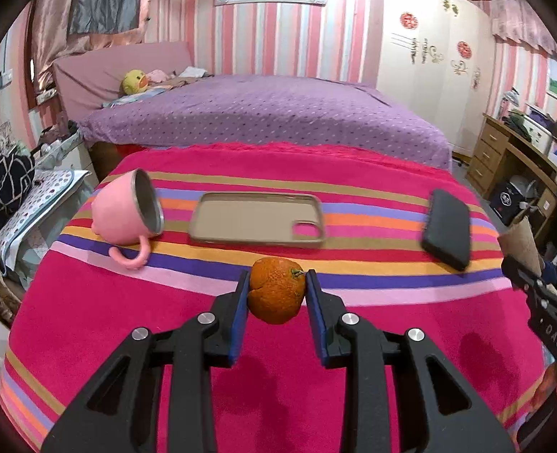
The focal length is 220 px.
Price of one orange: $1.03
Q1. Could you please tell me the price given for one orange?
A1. $1.03

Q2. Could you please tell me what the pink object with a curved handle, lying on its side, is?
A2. It is a cup.

Q3. ok so the wrinkled orange tangerine at (276, 294) and the pink cup at (128, 215), which one is further away from the camera in this shot
Reply in plain English.
A3. For the wrinkled orange tangerine at (276, 294) versus the pink cup at (128, 215), the deeper object is the pink cup.

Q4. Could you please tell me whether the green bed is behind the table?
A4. Yes, but the bed is purple.

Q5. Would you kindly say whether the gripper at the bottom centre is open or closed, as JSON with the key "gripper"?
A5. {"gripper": "open"}

